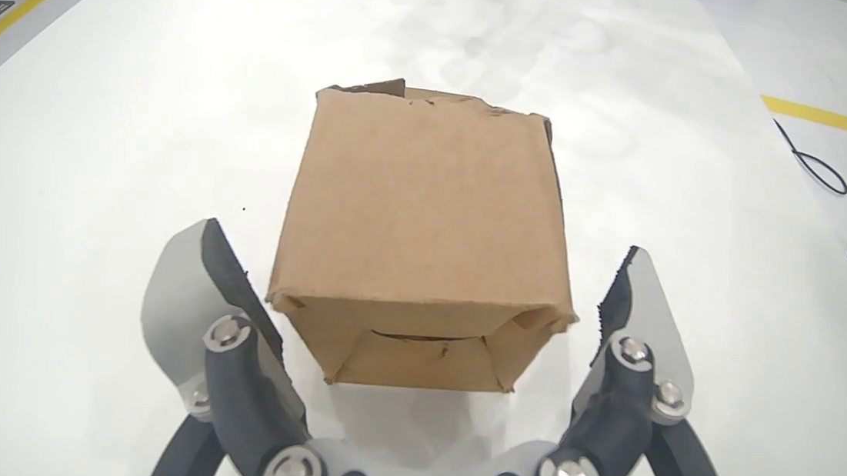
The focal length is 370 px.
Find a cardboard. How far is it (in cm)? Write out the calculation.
Position in the image: (420, 267)
Opposite edges: (283, 226), (565, 242)
Span in pixels = sqrt((565 - 283)**2 + (242 - 226)**2) = 282 px
Real span ~ 7.3 cm
Depth = focal length * real span / span in pixels = 370 * 7.3 / 282 = 9.6 cm
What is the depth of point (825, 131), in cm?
131.2
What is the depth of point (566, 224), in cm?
21.0
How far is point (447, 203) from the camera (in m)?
0.096
